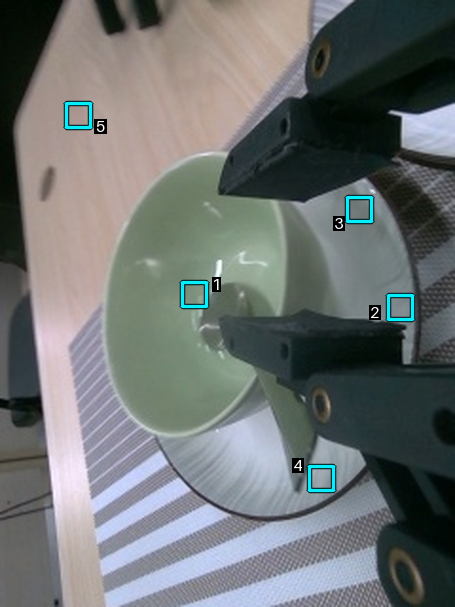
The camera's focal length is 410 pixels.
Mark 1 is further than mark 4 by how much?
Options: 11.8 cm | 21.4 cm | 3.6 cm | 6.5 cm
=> 6.5 cm
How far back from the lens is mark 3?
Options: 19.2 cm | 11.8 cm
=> 19.2 cm
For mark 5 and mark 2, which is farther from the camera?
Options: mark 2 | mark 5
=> mark 5
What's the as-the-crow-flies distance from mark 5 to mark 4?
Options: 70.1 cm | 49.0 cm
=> 49.0 cm
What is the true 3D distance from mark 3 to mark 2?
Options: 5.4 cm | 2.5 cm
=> 5.4 cm
